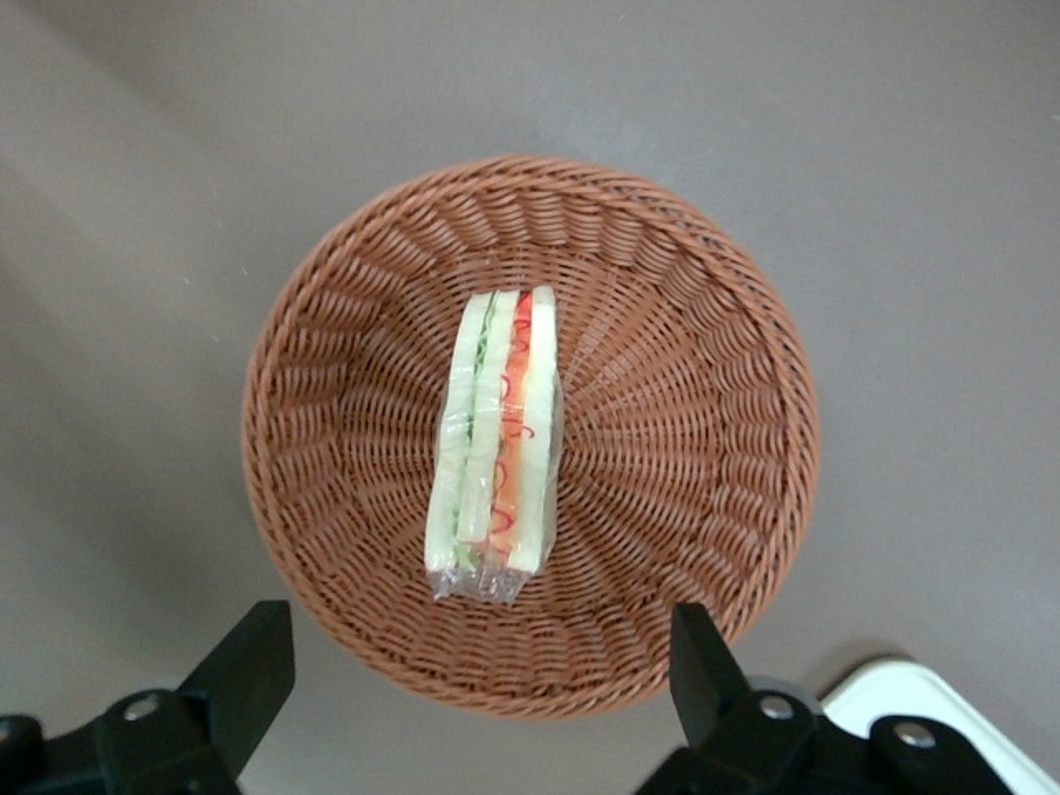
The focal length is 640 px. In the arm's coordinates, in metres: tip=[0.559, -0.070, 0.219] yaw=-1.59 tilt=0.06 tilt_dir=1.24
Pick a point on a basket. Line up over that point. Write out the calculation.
Basket: pixel (696, 414)
Where the gripper would land: (518, 496)
Gap right in the picture ≈ 0.092 m
Gap up in the picture ≈ 0.018 m
Picture right, in the arm's axes = (cos(yaw), sin(yaw)) = (cos(-1.59), sin(-1.59)) = (-0.019, -1.000)
Picture up, in the arm's axes = (-sin(yaw), cos(yaw)) = (1.000, -0.019)
Move = gap right × picture right + gap up × picture up = 0.092 × (-0.019, -1.000) + 0.018 × (1.000, -0.019) = (0.016, -0.092) m
Target = tip + move = (0.559, -0.070) + (0.016, -0.092) = (0.575, -0.162) m
Length of the move = √(0.016² + (-0.092)²) = 0.093 m
Lined up already (within 0.02 m)? 0.093 ≥ 0.02, so no
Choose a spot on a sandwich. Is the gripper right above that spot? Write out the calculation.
Sandwich: pixel (494, 446)
Where the gripper would land: (518, 496)
Gap right in the picture ≈ -0.011 m
Gap up in the picture ≈ 0.018 m
Picture right, in the arm's axes = (cos(yaw), sin(yaw)) = (cos(-1.59), sin(-1.59)) = (-0.019, -1.000)
Picture up, in the arm's axes = (-sin(yaw), cos(yaw)) = (1.000, -0.019)
Move = gap right × picture right + gap up × picture up = -0.011 × (-0.019, -1.000) + 0.018 × (1.000, -0.019) = (0.018, 0.011) m
Target = tip + move = (0.559, -0.070) + (0.018, 0.011) = (0.577, -0.059) m
Length of the move = √(0.018² + 0.011²) = 0.021 m
Lined up (within 0.02 m)? 0.021 ≥ 0.02, so no
